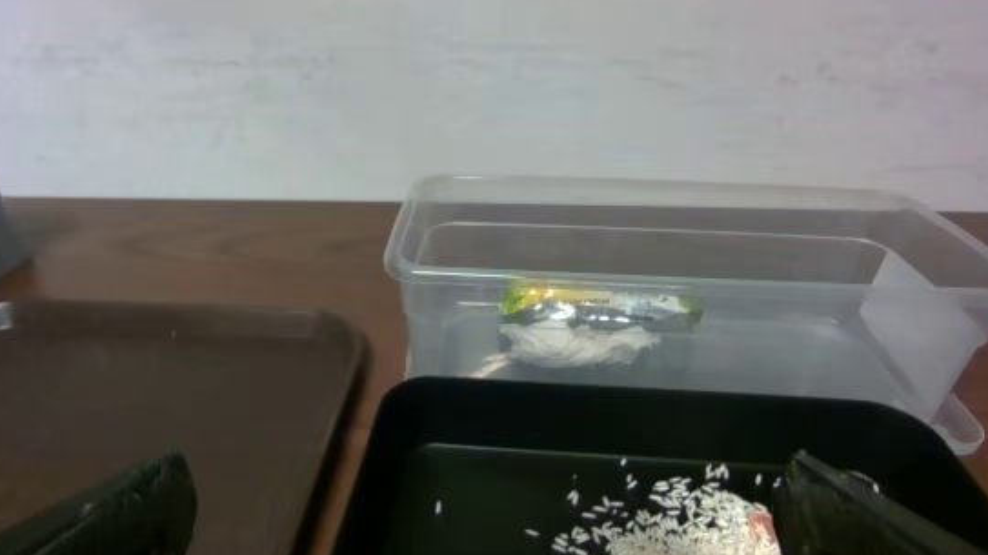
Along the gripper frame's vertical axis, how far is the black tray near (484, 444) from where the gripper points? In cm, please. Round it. down 14 cm
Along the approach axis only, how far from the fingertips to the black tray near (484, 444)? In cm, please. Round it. 19 cm
